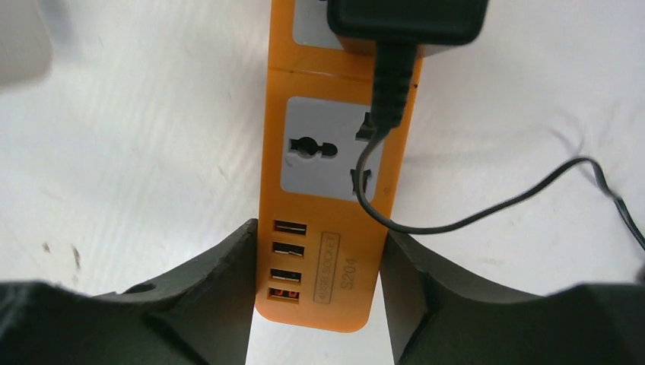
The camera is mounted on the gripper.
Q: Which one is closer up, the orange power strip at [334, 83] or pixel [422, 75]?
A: The orange power strip at [334, 83] is the nearer one.
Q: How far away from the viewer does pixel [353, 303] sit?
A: It's 0.13 m away.
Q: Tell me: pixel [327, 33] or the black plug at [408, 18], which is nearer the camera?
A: The black plug at [408, 18] is closest.
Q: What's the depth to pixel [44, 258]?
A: Roughly 0.18 m from the viewpoint.
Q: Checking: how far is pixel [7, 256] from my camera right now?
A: Maybe 0.18 m.
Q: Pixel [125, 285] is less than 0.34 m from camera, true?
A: yes
